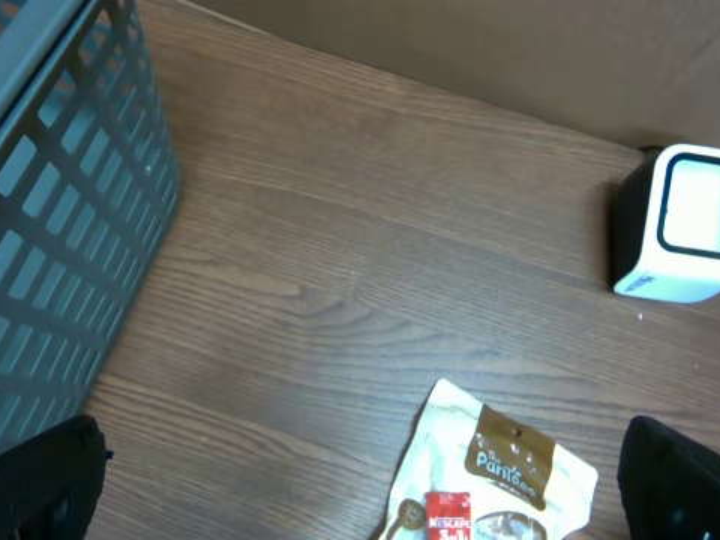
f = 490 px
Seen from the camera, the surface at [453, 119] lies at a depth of 20 inches.
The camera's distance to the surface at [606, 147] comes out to 20 inches.
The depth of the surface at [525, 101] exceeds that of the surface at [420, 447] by 5 inches.
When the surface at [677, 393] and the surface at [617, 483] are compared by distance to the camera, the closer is the surface at [617, 483].
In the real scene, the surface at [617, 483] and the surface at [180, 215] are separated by 17 inches, point to point.
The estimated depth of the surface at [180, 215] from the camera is 18 inches.
